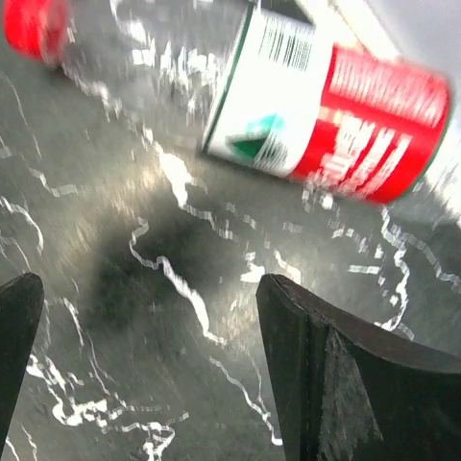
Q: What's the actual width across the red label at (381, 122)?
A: 0.049 m
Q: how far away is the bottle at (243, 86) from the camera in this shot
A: 0.164 m
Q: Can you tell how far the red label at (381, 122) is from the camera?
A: 0.160 m
